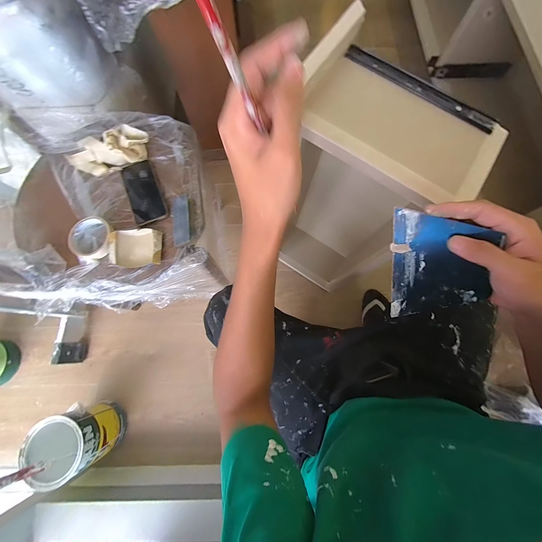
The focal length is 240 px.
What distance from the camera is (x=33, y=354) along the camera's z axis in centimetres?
90.2

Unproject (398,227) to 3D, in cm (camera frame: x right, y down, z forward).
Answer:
(14.4, -4.9, 27.4)

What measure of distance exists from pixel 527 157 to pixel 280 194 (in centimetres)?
121.0

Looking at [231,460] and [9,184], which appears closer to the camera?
[231,460]

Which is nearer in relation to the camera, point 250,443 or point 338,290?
point 250,443

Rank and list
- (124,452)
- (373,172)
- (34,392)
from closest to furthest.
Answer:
(373,172) → (124,452) → (34,392)

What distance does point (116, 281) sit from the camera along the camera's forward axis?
518 millimetres

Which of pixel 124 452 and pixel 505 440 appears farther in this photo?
pixel 124 452

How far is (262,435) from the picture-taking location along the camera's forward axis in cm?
26.9

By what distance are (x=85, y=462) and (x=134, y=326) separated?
0.400 m

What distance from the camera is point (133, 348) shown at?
89.6cm

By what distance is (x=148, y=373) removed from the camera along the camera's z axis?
88.7cm

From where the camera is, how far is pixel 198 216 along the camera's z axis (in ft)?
1.829

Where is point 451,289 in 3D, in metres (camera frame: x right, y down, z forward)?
(0.211, 0.022, 0.285)

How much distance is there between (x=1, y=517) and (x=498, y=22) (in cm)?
203.6

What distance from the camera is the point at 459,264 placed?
271mm

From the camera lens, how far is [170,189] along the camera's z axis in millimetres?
575

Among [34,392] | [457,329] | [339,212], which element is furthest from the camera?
[34,392]

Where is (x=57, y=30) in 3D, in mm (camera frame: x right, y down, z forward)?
(-475, -536, 542)

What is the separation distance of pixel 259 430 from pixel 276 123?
303 millimetres

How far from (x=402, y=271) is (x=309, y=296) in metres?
0.656

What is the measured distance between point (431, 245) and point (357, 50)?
1.074 feet

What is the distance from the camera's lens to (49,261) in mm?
500
